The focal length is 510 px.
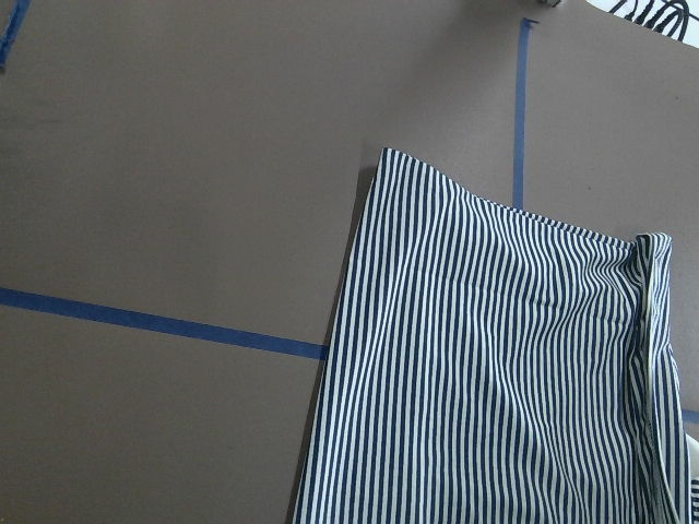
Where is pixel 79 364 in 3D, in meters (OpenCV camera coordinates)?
(-0.161, 0.059, 0.303)

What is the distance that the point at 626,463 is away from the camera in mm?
384

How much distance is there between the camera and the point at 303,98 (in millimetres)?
396

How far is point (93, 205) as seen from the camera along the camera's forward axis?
0.329 m

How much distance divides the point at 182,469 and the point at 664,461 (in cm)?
35.4

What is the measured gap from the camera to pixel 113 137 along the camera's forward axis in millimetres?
345

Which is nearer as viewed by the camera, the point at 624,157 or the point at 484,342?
the point at 484,342

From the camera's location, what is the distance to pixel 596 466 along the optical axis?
376 mm

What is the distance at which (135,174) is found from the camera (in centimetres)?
34.3

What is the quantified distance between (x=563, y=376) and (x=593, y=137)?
0.230 metres

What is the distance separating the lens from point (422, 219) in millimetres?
389

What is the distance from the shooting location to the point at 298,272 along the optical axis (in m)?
0.357

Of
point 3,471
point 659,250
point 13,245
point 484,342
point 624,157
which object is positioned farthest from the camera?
point 624,157

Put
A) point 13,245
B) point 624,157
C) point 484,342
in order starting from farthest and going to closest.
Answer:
point 624,157, point 484,342, point 13,245

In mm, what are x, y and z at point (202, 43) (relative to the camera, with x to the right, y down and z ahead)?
(-111, -168, 384)

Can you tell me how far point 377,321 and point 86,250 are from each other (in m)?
0.196

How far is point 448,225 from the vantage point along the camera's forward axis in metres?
0.393

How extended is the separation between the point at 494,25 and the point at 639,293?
10.83 inches

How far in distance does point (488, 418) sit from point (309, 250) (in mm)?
176

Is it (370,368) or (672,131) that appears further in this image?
(672,131)

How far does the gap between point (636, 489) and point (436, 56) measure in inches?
15.12

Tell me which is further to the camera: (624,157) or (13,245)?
(624,157)

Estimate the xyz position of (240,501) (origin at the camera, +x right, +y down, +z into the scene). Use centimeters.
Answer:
(-6.6, 14.3, 30.7)
